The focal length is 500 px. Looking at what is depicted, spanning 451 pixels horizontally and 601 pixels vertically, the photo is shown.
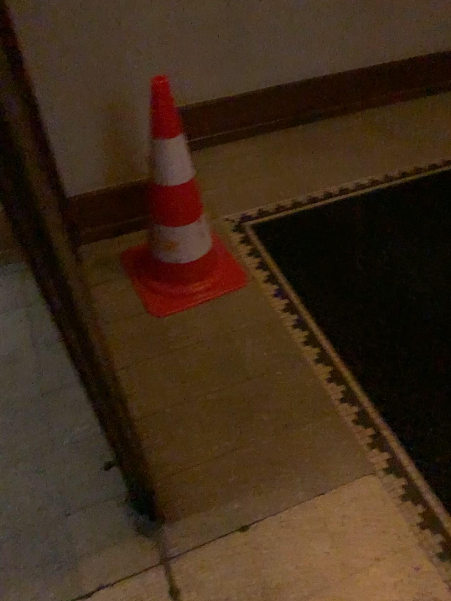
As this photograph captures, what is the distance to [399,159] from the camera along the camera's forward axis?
2434 millimetres

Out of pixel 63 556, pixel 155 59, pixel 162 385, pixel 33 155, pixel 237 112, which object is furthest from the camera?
pixel 237 112

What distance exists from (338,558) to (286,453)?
30cm

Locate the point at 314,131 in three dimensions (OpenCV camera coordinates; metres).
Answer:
(0.47, -0.86, 2.61)

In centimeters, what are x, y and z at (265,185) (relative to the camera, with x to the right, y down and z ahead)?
(19, -50, 230)

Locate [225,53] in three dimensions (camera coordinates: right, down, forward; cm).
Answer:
(0, -109, 226)

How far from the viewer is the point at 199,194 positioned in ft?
7.29

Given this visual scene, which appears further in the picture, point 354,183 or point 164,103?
point 354,183

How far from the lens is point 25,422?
1.50 metres

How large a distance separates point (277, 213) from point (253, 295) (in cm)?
49

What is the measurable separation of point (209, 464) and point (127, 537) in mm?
283

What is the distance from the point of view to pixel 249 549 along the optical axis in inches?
49.5

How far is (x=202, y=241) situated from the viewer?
5.85 feet

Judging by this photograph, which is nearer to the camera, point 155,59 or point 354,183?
point 155,59

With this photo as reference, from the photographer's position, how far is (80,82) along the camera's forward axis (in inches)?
64.4

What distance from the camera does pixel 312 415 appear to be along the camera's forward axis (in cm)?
150

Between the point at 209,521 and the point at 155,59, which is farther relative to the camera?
the point at 155,59

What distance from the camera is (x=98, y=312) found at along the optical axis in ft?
5.78

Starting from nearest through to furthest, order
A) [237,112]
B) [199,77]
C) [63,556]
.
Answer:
[63,556] → [199,77] → [237,112]

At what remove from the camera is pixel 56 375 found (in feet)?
5.27

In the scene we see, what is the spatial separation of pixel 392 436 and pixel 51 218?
48.8 inches

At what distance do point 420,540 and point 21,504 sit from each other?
1.05m

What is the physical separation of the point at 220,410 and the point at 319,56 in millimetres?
1856
